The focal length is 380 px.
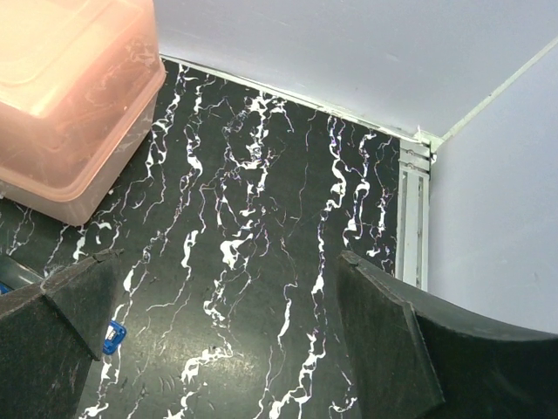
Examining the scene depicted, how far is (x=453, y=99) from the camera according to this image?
630mm

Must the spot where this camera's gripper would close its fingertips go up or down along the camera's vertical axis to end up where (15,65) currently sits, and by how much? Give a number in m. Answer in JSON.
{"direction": "up", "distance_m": 0.131}

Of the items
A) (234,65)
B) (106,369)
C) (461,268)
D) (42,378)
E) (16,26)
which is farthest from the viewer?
(234,65)

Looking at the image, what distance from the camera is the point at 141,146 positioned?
0.52 m

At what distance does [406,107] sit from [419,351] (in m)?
0.64

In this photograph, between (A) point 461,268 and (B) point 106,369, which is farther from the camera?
(A) point 461,268

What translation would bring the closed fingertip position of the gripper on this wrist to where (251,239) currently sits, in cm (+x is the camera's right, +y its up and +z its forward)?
(-1.7, -2.1, 35.9)

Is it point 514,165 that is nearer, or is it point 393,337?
point 393,337

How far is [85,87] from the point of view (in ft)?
1.00

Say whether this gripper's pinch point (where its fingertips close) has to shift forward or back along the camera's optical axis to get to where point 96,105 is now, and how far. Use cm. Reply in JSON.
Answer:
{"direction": "forward", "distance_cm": 18.3}

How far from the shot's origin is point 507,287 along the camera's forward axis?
463mm

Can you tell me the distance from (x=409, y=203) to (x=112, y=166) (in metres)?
0.45

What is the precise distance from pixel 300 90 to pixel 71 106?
1.388 ft

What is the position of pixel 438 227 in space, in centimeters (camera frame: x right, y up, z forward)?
(25.1, -2.9, 62.4)

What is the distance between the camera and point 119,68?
0.34 metres

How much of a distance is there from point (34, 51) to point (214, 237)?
0.28m

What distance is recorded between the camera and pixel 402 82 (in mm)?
616

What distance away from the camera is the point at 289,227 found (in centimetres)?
53.3

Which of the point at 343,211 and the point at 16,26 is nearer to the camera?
the point at 16,26

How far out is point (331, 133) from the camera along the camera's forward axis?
2.079 ft

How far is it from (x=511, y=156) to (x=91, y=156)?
1.705ft

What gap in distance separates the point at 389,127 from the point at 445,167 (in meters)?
0.12

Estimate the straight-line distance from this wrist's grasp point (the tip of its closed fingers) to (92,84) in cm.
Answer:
25.0

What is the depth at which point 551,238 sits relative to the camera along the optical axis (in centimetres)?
43.1

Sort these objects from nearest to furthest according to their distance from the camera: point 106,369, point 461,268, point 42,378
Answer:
point 42,378 → point 106,369 → point 461,268

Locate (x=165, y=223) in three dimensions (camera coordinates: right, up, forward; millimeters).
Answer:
(-148, -18, 480)

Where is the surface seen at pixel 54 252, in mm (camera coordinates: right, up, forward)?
(-265, -51, 422)
